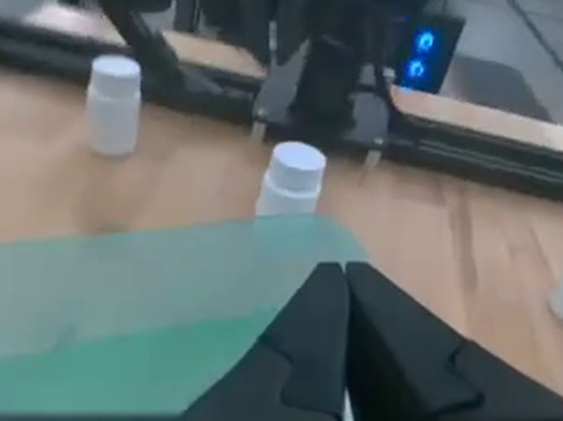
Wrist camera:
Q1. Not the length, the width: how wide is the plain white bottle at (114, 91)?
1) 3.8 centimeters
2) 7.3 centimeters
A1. 1)

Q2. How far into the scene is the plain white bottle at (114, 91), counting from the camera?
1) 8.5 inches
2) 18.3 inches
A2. 2)

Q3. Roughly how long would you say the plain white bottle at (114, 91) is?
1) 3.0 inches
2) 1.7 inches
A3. 1)

